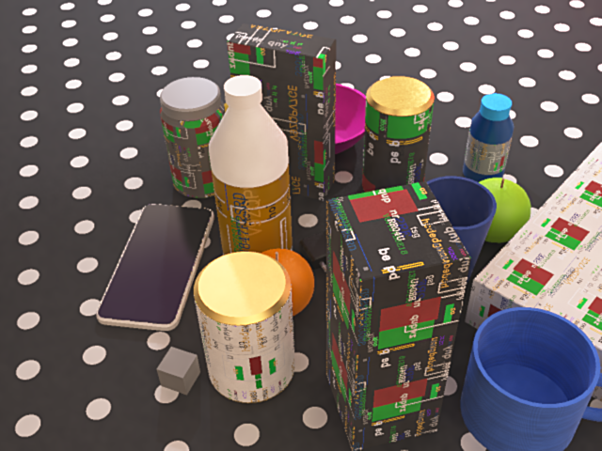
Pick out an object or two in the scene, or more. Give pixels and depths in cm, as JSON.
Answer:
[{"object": "phone", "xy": [156, 268], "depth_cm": 70.5}, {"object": "bottle", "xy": [250, 173], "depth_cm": 61.0}]

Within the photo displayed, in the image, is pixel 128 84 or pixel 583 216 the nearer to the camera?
pixel 583 216

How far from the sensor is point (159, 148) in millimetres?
855

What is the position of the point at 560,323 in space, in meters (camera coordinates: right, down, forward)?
(0.201, 0.076, 0.566)

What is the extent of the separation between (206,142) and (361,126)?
7.94 inches

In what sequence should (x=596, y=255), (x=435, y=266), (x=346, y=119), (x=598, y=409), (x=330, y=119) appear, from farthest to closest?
1. (x=346, y=119)
2. (x=330, y=119)
3. (x=596, y=255)
4. (x=598, y=409)
5. (x=435, y=266)

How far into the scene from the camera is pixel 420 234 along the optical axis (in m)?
0.457

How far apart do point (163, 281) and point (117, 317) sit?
56 millimetres

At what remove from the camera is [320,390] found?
24.03 inches

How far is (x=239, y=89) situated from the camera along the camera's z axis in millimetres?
586

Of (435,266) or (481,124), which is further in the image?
(481,124)

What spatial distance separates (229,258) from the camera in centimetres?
57.1

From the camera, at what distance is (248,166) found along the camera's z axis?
0.606 m

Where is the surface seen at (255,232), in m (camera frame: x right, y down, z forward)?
(-0.041, 0.006, 0.657)

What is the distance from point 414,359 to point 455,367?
0.136m

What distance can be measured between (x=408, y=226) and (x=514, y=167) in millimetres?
397

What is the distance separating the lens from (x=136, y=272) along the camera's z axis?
70.1 centimetres

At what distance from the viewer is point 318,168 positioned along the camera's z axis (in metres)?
0.753
